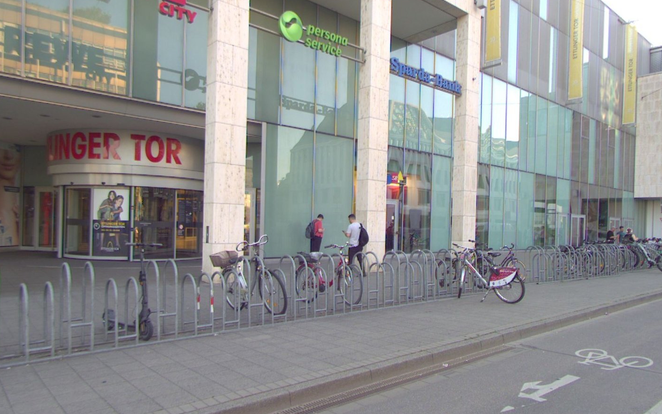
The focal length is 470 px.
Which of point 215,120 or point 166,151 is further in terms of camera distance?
point 166,151

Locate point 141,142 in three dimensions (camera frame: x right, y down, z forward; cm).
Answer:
(-614, -198, 1505)

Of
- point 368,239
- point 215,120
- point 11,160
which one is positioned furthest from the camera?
point 11,160

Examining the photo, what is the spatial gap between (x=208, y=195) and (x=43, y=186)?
11.8 metres

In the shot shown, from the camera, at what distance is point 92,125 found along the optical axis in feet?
48.5

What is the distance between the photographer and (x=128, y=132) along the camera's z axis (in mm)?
14950

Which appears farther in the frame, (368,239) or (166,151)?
(166,151)

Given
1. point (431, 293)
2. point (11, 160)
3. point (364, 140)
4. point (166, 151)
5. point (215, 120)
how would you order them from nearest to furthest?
1. point (431, 293)
2. point (215, 120)
3. point (364, 140)
4. point (166, 151)
5. point (11, 160)

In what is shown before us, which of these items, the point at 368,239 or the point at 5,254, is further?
the point at 5,254

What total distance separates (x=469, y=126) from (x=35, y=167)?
56.7 ft

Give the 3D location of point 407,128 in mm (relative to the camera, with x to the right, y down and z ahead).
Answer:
(3322, -3230, 20427)

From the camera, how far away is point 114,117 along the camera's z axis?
44.3 feet

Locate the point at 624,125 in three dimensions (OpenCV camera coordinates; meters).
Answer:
(22.91, -6.14, 37.37)

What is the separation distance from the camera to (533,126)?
27819 millimetres

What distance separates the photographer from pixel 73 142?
14948mm

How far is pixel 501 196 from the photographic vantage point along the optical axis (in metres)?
25.5

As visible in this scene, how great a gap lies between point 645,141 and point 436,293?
38279mm

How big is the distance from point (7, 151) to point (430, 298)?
57.9 feet

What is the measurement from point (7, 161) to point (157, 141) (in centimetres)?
768

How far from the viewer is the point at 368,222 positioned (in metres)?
14.2

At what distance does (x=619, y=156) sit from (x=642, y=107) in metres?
6.19

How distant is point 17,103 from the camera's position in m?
12.0

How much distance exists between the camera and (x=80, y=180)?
49.6 feet
